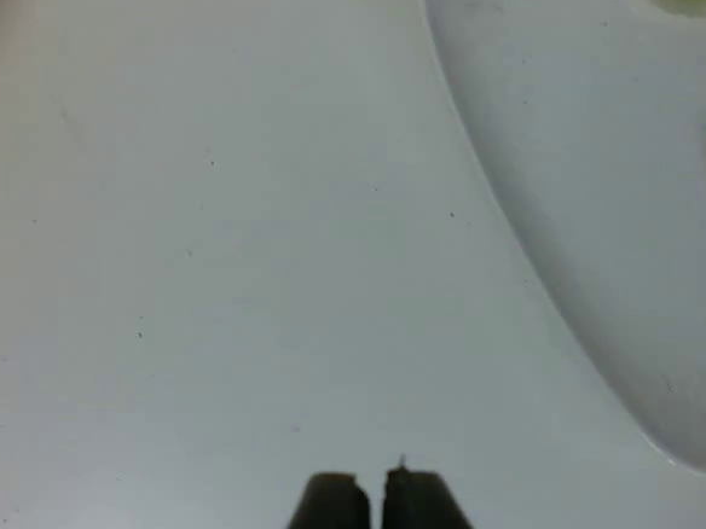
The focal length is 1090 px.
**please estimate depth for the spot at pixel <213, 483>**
39.5 centimeters

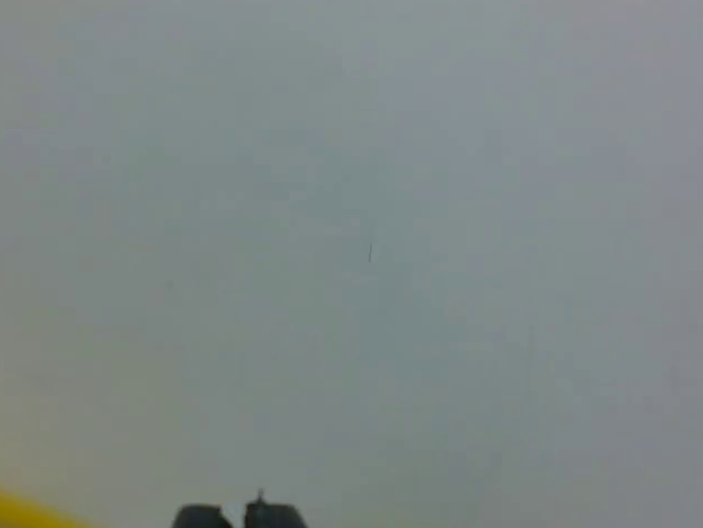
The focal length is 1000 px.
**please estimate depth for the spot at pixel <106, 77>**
51.1 centimeters

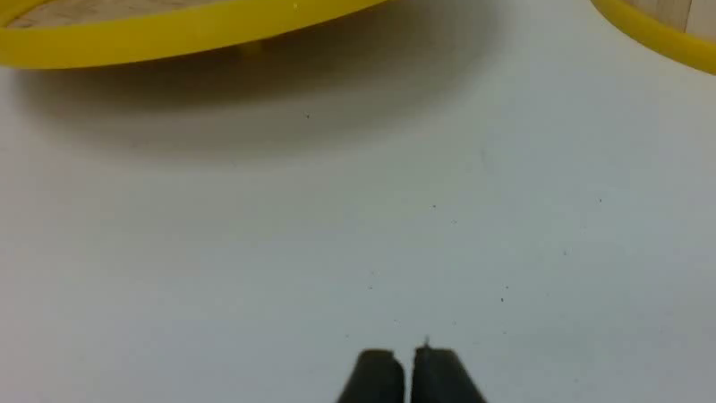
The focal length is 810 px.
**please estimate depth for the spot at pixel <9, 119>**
40.4 centimeters

